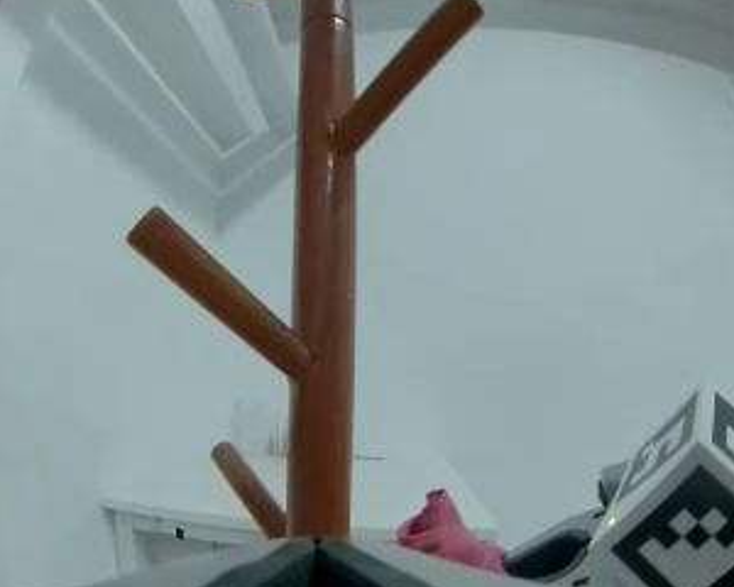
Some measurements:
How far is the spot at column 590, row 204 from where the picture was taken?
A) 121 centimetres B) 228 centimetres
A) 121 centimetres
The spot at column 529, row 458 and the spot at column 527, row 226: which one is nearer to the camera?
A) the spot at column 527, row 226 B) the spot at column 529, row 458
B) the spot at column 529, row 458
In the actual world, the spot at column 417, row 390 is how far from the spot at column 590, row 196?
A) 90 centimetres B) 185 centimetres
A) 90 centimetres
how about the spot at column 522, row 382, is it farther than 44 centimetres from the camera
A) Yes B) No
A) Yes
